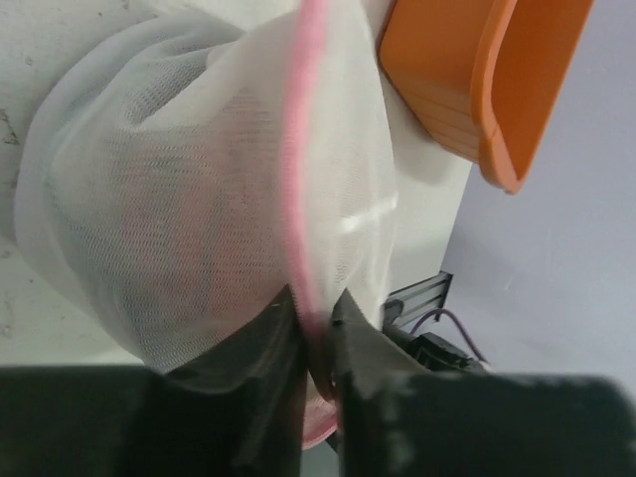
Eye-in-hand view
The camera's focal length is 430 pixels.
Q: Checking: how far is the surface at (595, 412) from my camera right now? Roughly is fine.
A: 3 cm
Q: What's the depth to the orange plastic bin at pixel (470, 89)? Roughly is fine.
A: 29 cm
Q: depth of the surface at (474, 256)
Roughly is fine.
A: 74 cm
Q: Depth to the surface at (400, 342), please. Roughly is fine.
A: 48 cm
